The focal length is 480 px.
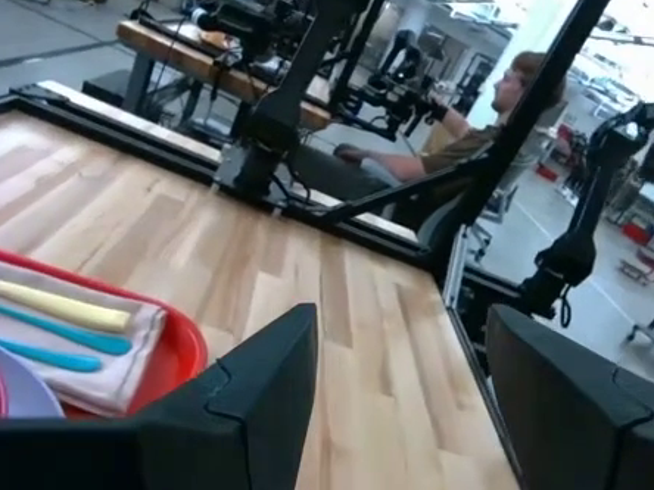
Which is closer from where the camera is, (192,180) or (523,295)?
(192,180)

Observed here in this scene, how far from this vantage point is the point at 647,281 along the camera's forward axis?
4.466 m

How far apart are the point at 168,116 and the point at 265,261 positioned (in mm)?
1724

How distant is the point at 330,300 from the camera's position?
645mm

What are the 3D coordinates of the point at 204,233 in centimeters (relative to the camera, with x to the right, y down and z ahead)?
(-16.4, -1.6, 66.0)

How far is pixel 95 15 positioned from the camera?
187.13 inches

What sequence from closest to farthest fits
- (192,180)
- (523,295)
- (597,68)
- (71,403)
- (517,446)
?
1. (517,446)
2. (71,403)
3. (192,180)
4. (523,295)
5. (597,68)

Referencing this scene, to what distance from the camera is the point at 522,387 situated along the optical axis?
3.30 inches

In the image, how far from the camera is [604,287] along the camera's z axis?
4.025 m

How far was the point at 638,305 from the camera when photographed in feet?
13.002

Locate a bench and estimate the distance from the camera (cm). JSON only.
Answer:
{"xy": [239, 86], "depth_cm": 162.2}

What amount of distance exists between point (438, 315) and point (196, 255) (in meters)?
0.371

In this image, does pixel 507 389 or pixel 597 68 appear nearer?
pixel 507 389

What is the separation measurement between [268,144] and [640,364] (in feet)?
10.510

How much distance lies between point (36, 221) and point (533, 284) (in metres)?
0.793

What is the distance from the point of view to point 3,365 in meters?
0.337

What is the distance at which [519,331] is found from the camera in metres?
0.087

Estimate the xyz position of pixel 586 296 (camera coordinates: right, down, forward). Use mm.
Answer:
(2095, 416, 3673)
